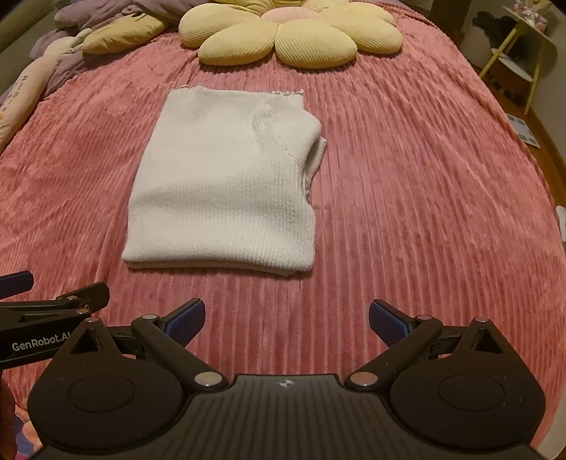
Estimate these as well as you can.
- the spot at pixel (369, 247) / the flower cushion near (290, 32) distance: 431 mm
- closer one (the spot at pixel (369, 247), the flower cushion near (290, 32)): the spot at pixel (369, 247)
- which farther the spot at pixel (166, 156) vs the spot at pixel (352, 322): the spot at pixel (166, 156)
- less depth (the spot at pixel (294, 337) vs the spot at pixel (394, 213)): the spot at pixel (294, 337)
